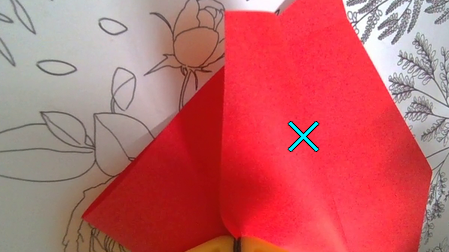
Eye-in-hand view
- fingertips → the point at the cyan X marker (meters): 0.04
